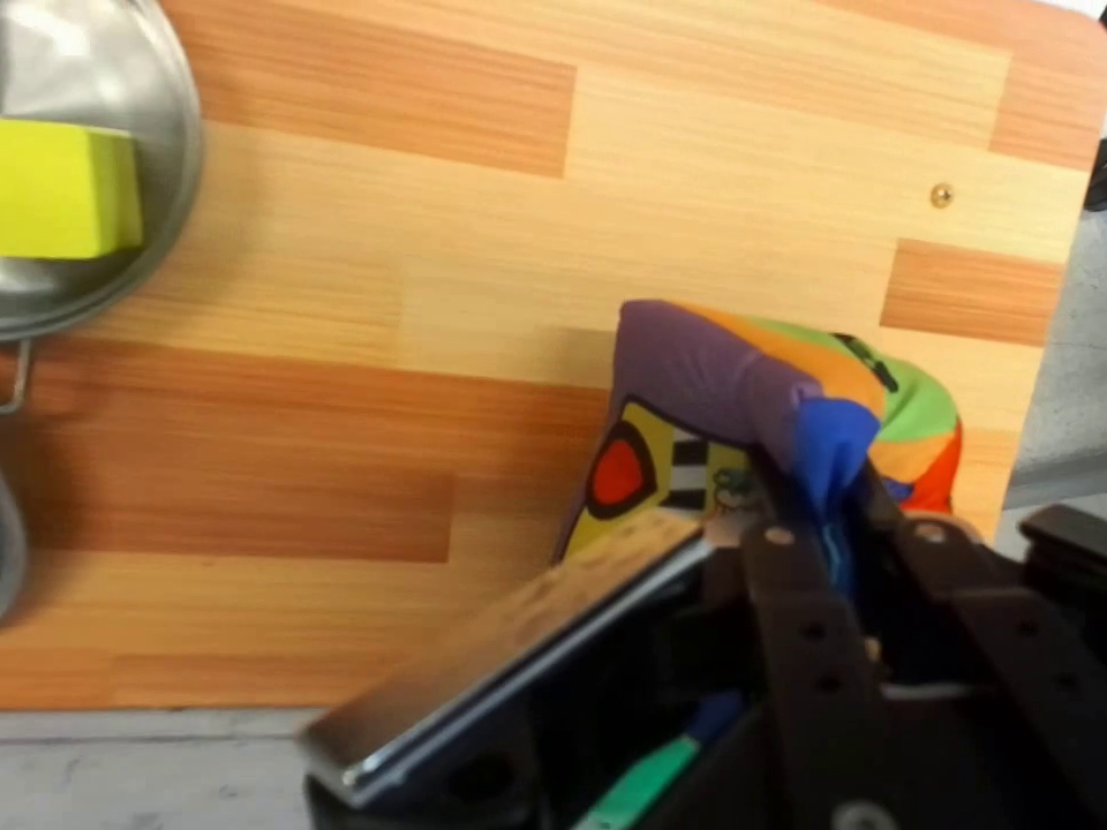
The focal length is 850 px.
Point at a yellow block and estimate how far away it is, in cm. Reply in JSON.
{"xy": [36, 186], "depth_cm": 18.7}
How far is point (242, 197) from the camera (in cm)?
22.8
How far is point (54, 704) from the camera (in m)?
0.252
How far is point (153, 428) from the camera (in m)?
0.238
